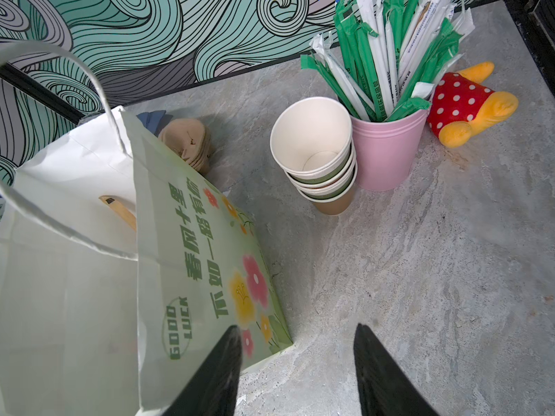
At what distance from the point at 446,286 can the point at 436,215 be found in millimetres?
94

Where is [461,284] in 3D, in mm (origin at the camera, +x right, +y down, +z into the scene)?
(241, 93, 288)

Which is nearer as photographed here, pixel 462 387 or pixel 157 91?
pixel 462 387

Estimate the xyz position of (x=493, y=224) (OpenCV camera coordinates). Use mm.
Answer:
(295, 21, 296)

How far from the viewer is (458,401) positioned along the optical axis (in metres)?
0.254

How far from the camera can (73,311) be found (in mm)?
212

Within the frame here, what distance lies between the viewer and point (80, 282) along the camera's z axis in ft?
0.746

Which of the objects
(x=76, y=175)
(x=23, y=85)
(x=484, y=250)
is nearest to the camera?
(x=76, y=175)

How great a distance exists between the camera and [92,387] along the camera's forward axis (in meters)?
0.198

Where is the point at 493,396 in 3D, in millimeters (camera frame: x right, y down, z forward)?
(242, 198, 244)

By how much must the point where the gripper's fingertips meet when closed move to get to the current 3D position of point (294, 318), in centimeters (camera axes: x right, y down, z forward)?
(2.1, 10.5, 25.5)

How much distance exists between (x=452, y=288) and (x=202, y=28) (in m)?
0.680

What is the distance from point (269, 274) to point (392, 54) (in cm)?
32.5

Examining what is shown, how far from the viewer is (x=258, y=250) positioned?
375mm

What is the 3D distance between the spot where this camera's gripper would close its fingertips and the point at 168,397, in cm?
7.5

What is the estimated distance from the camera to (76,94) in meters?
0.744

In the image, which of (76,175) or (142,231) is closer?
(142,231)

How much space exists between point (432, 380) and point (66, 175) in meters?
0.446

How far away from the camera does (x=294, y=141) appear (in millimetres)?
288

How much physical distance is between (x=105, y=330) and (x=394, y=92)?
379 millimetres

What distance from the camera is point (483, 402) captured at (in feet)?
0.807

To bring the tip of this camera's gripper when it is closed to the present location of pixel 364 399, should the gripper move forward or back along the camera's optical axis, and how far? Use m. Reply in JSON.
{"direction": "back", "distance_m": 0.035}

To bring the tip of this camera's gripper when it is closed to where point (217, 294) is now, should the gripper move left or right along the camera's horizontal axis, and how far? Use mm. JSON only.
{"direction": "left", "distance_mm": 55}

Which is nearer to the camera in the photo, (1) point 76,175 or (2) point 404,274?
(1) point 76,175

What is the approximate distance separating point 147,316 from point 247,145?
1.355 feet

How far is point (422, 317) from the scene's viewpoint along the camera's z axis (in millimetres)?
292

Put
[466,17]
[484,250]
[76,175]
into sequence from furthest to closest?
1. [484,250]
2. [76,175]
3. [466,17]
